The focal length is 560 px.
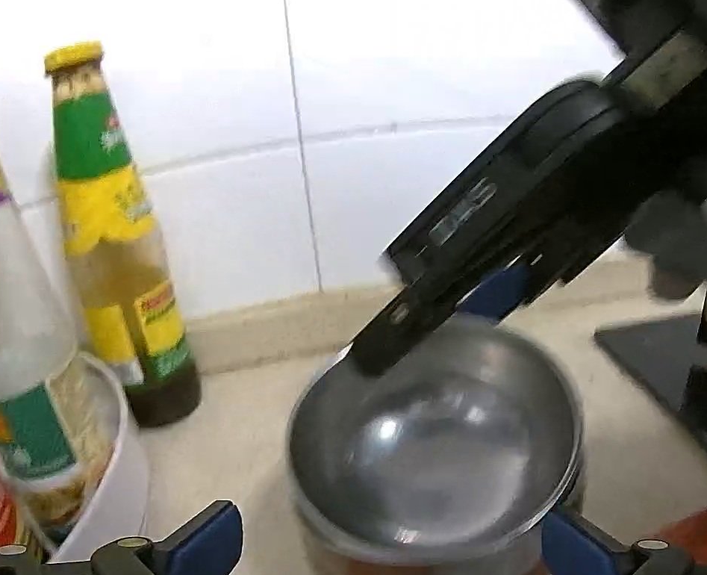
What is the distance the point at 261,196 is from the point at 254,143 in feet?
0.127

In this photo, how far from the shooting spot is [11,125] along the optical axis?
0.329 m

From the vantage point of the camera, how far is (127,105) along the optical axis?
0.349m

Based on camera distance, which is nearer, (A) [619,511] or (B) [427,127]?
(A) [619,511]

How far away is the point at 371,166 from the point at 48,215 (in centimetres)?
23.6

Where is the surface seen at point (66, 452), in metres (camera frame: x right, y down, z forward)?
(-0.129, 0.068, 0.217)

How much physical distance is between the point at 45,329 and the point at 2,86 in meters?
0.229

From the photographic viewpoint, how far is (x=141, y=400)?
0.343 metres

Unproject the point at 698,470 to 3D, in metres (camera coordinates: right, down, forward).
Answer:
(0.200, 0.099, 0.266)

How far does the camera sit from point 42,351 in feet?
0.672

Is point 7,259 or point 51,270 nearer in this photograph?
point 7,259

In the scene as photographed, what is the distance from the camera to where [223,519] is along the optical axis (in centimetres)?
12.0

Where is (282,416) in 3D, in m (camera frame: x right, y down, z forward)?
(-0.047, 0.084, 0.361)

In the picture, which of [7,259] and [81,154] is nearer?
[7,259]

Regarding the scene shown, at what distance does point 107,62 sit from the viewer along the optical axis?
0.334 metres

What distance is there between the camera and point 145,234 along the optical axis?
1.041 feet

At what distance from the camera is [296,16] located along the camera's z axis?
0.350 m

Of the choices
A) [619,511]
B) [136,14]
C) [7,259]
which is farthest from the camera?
[136,14]

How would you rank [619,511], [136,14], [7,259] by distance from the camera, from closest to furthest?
[7,259], [619,511], [136,14]

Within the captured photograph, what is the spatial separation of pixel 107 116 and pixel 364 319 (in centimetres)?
23.8

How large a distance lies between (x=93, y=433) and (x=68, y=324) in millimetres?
52

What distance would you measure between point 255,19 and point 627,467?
36.6 centimetres

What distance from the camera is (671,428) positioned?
30.4 centimetres
